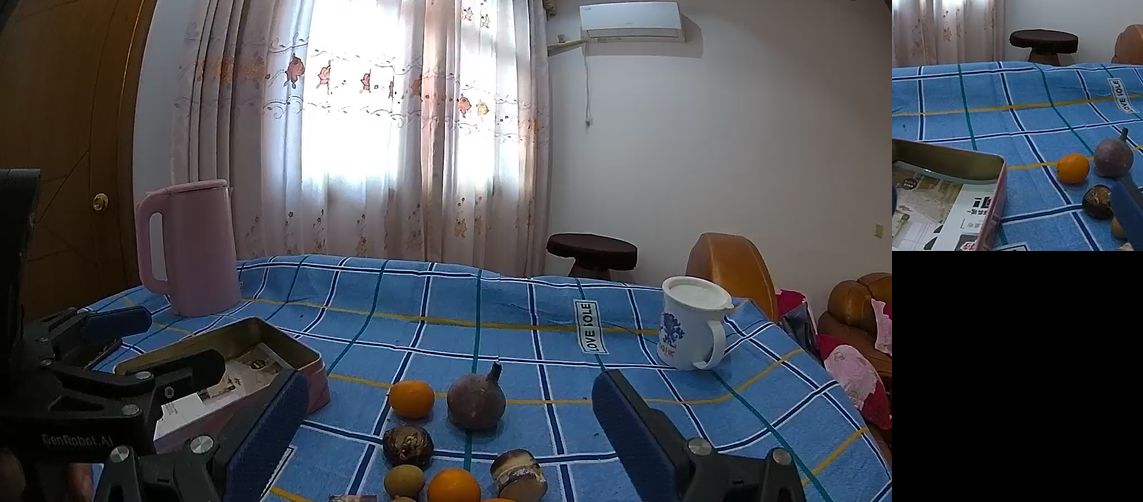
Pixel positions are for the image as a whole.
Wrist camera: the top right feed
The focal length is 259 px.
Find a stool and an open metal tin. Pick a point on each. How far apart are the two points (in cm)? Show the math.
Stool: pixel (1043, 43), depth ≈ 206.8 cm
Open metal tin: pixel (908, 236), depth ≈ 21.1 cm
Gap in the image plane ≈ 77.3 cm
Depth gap = 206.8 - 21.1 = 185.7 cm
Total distance = √(gap in the image plane² + depth gap²) = √(77.3² + 185.7²) = 201.1 cm
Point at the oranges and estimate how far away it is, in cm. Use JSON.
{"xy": [1072, 168], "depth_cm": 27.9}
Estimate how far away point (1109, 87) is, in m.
0.489
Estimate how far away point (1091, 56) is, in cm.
246.5
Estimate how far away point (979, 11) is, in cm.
212.9
